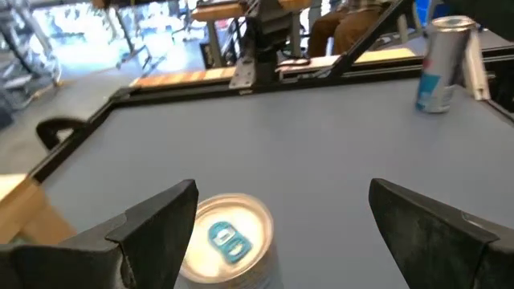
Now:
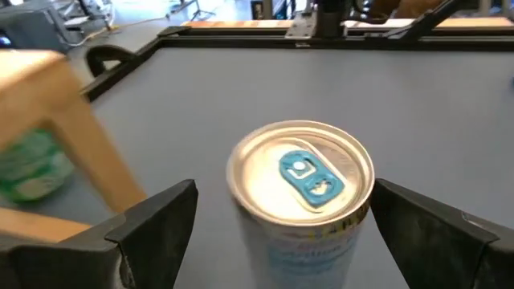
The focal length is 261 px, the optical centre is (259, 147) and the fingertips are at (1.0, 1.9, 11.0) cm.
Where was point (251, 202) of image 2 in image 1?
[193, 271]
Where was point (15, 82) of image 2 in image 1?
out of view
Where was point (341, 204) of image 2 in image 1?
[251, 257]
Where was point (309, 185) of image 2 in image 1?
[228, 248]
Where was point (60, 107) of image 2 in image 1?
[31, 218]
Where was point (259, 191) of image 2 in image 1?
[196, 260]
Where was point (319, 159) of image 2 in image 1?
[235, 226]
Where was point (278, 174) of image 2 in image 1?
[207, 244]
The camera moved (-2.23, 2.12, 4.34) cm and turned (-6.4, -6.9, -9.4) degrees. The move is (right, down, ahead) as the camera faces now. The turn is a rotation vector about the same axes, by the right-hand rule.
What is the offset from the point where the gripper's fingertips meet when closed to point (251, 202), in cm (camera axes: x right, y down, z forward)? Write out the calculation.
Same point in image 1: (193, 271)
Lens distortion: small
With the camera's turn undone = (193, 271) rotated by (6.4, 6.9, 9.4) degrees = (212, 225)
Parallax in x = 212 - 251 = -39 px
Pixels from centre = 212 - 259 = -47 px
Depth = (focal length * move right - pixels from centre * move ahead) / parallax = (261 * (-2.23) - (-47) * 4.34) / (-39) = (-582.03 - (-203.98)) / (-39) = -378.05 / (-39) = 9.7 cm
Right of the camera = (x - centre x) * depth / focal length = (251 - 259) * 9.7 / 261 = -0.3 cm
Down from the camera = (y - centre y) * depth / focal length = (202 - 147) * 9.7 / 261 = 2.0 cm
Offset = (right, down, depth) - fingertips = (-0.3, 2.0, 9.7) - (1.0, 1.9, 11.0) = (-1.3, 0.1, -1.3) cm
If I closed now, would that point be between the fingertips? yes
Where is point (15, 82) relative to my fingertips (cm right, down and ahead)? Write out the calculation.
Same point in image 1: out of view, so can't triangulate
Estimated depth: about 9.9 cm
Right of the camera = (x - centre x) * depth / focal length = (15 - 259) * 9.9 / 261 = -9.3 cm
Down from the camera = (y - centre y) * depth / focal length = (82 - 147) * 9.9 / 261 = -2.5 cm
Offset = (right, down, depth) - fingertips = (-9.3, -2.5, 9.9) - (1.0, 1.9, 11.0) = (-10.3, -4.4, -1.1) cm
If I closed now, would that point be between the fingertips? no
